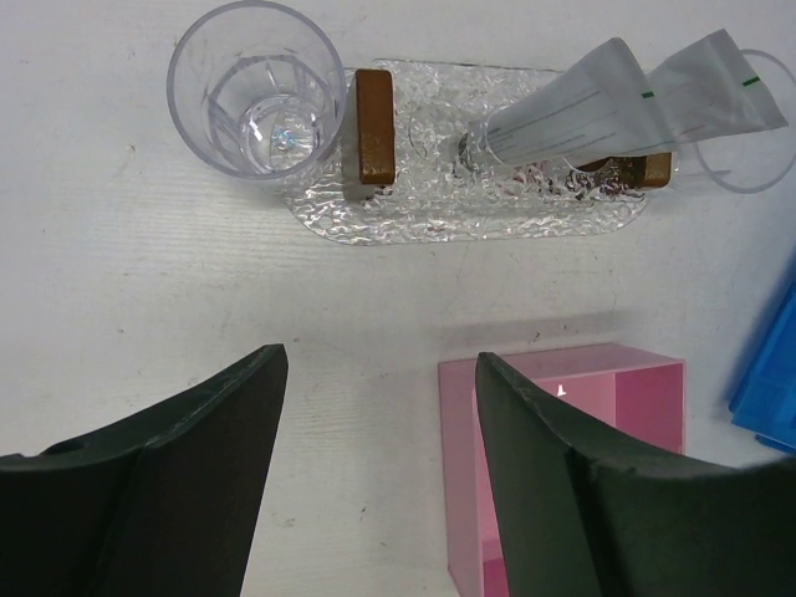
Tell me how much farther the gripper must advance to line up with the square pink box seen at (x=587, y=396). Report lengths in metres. 0.106 metres
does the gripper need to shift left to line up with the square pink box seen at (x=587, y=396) nope
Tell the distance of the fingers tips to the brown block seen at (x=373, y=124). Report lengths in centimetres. 14.9 centimetres
